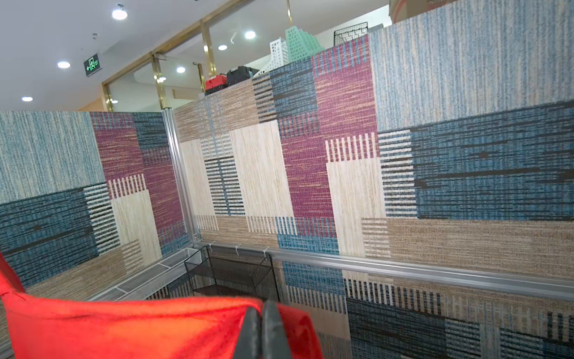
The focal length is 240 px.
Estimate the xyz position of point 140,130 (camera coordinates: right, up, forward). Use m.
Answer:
(-0.573, 0.180, 0.892)

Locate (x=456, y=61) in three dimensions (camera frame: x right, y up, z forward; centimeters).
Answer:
(35.5, 23.5, 56.0)

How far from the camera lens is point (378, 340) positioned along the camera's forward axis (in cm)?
77.6

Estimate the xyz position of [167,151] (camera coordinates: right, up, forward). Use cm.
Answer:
(-51.6, 11.3, 99.2)

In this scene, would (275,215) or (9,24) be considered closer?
(275,215)

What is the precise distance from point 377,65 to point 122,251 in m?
0.96

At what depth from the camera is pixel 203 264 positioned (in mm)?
1004

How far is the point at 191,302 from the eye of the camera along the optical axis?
12.3cm

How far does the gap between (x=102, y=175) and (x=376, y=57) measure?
2.911ft

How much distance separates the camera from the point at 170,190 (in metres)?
0.99

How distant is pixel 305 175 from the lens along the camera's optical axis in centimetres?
76.8

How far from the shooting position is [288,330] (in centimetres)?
10.4

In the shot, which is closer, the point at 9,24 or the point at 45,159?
the point at 45,159

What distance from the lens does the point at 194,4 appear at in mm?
2334

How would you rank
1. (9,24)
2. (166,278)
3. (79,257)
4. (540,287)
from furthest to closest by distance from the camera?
(9,24)
(166,278)
(79,257)
(540,287)

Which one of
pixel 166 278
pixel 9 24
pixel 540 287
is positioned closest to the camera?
pixel 540 287

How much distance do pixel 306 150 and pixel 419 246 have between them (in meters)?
0.38

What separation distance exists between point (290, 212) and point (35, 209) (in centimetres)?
73.9

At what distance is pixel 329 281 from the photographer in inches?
31.91

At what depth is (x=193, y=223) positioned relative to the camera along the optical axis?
1.06m

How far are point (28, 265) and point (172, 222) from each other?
0.46m

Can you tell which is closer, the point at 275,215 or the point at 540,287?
the point at 540,287

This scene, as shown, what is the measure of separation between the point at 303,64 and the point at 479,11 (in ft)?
1.22
